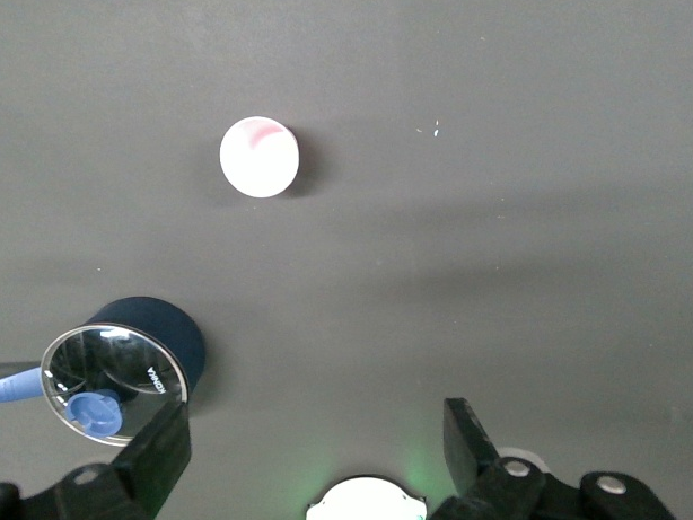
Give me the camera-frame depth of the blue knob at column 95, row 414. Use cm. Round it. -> Its depth is about 47 centimeters.
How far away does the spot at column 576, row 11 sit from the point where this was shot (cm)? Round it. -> About 44 centimeters from the camera.
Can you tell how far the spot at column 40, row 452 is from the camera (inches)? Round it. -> The camera is 26 inches from the spot at column 40, row 452.
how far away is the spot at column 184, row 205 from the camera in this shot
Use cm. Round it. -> It's about 52 centimeters away.
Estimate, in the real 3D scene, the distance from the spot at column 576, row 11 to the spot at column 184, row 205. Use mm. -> I'd say 472 millimeters.
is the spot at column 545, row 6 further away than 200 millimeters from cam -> yep
